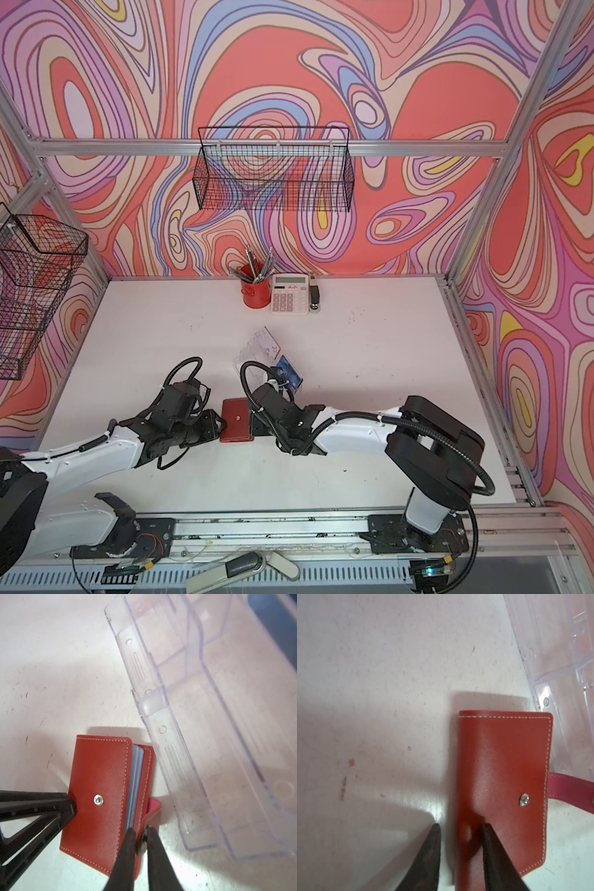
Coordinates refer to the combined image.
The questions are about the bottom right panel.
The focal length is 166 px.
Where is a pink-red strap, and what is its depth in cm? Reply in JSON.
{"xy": [577, 786], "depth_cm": 11.6}
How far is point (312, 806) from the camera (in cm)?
6.8
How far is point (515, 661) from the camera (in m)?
0.116
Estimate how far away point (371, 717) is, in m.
0.076
